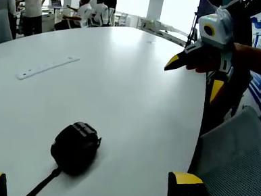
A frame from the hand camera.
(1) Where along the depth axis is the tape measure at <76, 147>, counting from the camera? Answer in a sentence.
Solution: The tape measure at <76, 147> sits 8 inches from the camera.
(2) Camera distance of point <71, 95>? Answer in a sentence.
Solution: From the viewpoint of this photo, point <71, 95> is 15 inches away.
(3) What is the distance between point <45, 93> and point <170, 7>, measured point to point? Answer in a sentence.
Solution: From point <45, 93> to point <170, 7> it is 216 inches.
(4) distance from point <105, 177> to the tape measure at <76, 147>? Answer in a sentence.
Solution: The distance from point <105, 177> to the tape measure at <76, 147> is 4 inches.
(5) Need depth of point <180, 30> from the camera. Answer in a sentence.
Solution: From the lens, point <180, 30> is about 177 inches away.
